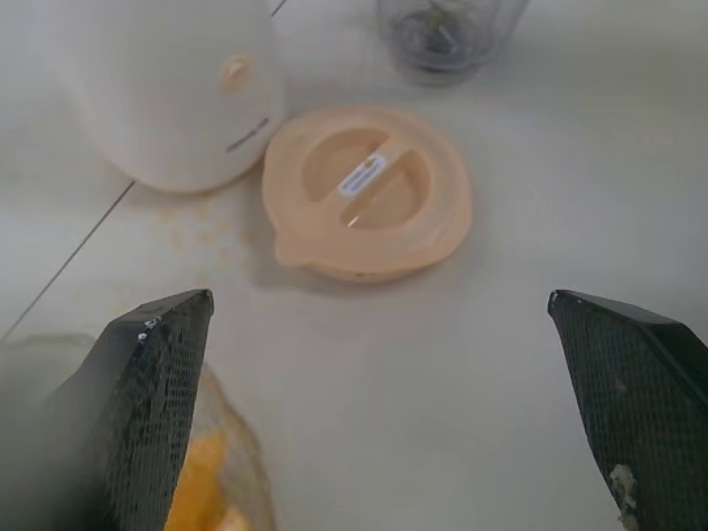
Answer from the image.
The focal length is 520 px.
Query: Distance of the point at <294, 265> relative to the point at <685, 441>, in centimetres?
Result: 26.0 centimetres
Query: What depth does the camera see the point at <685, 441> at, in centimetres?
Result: 6.4 centimetres
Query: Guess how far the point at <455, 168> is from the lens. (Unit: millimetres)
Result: 326 millimetres
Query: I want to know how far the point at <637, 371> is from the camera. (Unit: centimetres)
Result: 7.3 centimetres
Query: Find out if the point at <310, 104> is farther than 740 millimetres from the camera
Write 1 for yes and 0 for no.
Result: 0
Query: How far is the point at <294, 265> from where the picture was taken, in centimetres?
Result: 31.2 centimetres
